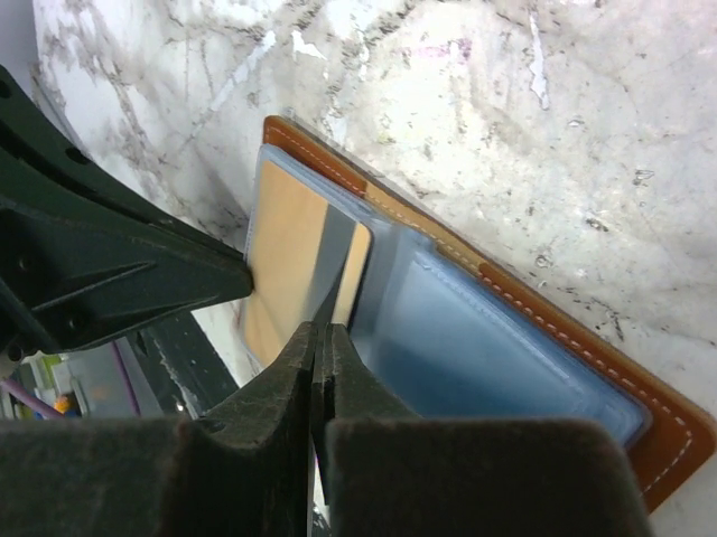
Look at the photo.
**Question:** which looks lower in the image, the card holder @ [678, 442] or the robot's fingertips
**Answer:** the card holder @ [678, 442]

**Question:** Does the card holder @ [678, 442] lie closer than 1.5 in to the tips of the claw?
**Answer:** no

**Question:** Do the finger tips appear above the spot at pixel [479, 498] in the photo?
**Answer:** yes

